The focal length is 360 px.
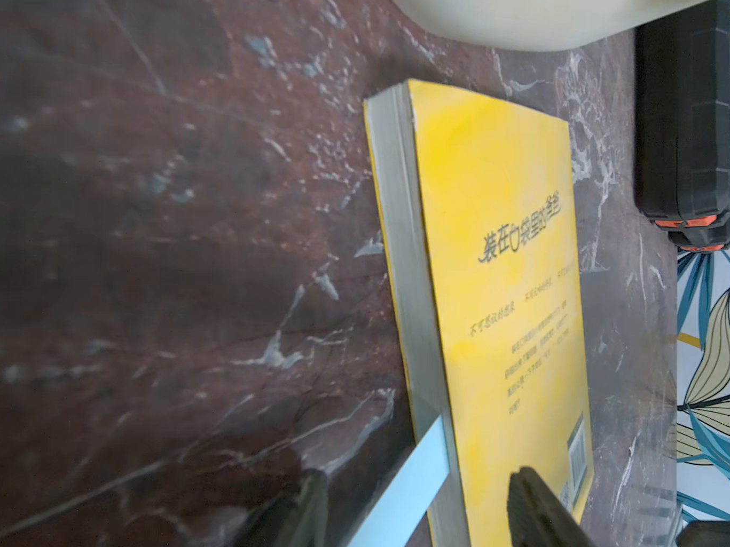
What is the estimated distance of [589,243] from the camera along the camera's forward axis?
25.3cm

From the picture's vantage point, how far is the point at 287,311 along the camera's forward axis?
0.318 ft

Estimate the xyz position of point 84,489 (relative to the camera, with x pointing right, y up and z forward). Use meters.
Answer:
(-0.050, -0.036, 0.072)

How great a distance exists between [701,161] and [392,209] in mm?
373

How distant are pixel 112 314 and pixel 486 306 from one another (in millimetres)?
104

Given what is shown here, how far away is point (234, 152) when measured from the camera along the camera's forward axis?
0.089m

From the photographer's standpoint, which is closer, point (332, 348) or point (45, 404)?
point (45, 404)

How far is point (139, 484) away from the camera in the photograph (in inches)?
3.02

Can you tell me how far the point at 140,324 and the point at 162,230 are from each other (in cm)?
1.8

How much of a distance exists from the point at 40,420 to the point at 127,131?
0.051m

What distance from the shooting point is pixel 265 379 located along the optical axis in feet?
0.305

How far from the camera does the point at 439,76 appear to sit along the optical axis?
139mm

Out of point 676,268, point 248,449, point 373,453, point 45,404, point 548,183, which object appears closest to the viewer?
point 45,404

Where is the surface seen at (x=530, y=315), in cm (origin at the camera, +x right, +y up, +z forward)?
(7.2, -1.7, 14.7)

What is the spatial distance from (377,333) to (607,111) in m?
0.312

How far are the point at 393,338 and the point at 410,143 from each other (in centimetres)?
5.9

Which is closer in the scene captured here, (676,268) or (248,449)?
(248,449)

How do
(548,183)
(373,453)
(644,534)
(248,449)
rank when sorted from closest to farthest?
(248,449)
(373,453)
(548,183)
(644,534)

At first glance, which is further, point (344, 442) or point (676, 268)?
point (676, 268)

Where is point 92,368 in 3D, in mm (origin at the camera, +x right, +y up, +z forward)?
(-49, -16, 73)

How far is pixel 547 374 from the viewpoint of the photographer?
159 millimetres

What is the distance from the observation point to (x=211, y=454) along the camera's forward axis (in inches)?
3.35

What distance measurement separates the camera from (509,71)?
0.574 ft
